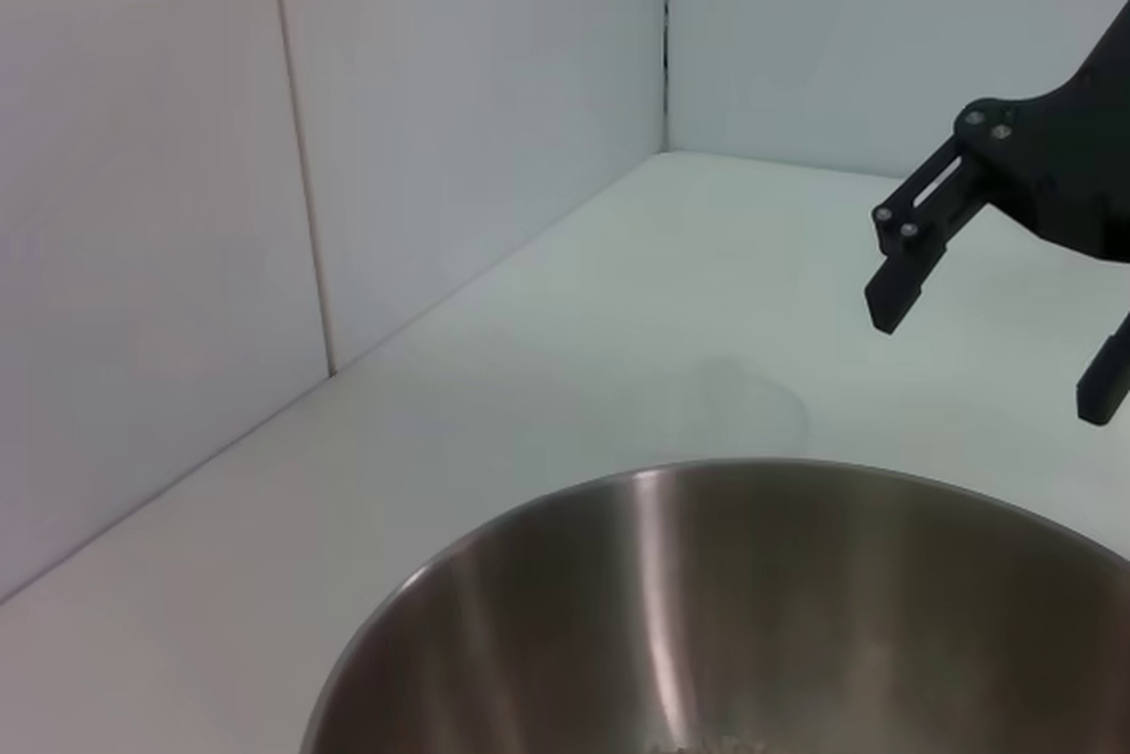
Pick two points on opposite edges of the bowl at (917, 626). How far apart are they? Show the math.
Real size ≈ 8.8 cm
Edge pixels: (790, 463), (790, 748)
Size in pixels = 748 - 463 = 285 px
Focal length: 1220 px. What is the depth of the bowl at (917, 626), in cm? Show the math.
Depth = focal length * real size / size in pixels = 1220 * 8.8 / 285 = 37.7 cm
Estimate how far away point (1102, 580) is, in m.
0.34
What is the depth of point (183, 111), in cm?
47.4
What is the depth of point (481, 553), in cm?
33.6
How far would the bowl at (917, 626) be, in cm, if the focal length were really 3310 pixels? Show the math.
Depth = focal length * real size / size in pixels = 3310 * 8.8 / 285 = 102.2 cm
